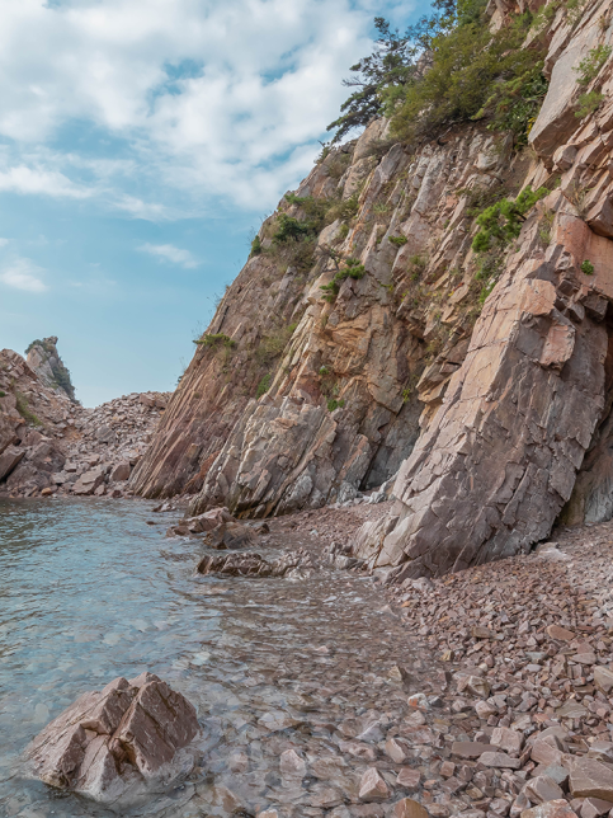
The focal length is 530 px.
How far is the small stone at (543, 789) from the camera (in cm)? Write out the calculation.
Edge pixels: (524, 794), (559, 785)
Real size ≈ 30.9 cm
Size in pixels = sqrt((559 - 524)^2 + (794 - 785)^2) = 36 px
Distance from the camera = focal length * real size / size in pixels = 530 * 30.9 / 36 = 454.9 cm
